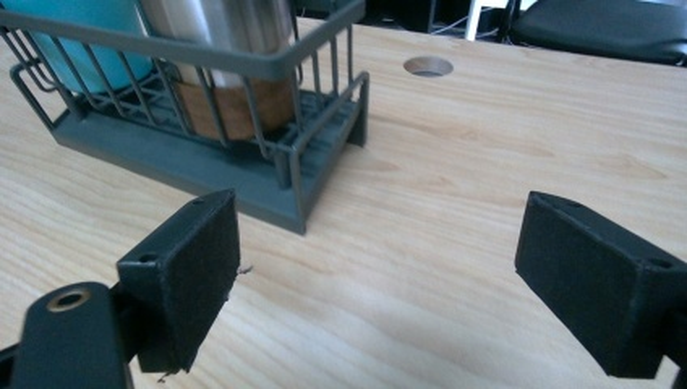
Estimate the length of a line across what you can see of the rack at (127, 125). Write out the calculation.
True size ~ 24.6 cm
Opposite edges: (43, 123), (367, 114)
Apparent size = sqrt((367 - 43)**2 + (123 - 114)**2) = 324 px
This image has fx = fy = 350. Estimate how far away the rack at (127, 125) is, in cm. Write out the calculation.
Distance from the camera = focal length * true size / apparent size = 350 * 24.6 / 324 = 26.6 cm
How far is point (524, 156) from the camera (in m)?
0.249
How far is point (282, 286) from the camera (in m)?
0.181
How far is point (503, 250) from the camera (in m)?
0.192
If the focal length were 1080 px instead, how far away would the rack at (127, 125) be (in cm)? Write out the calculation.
Distance from the camera = focal length * true size / apparent size = 1080 * 24.6 / 324 = 82.0 cm
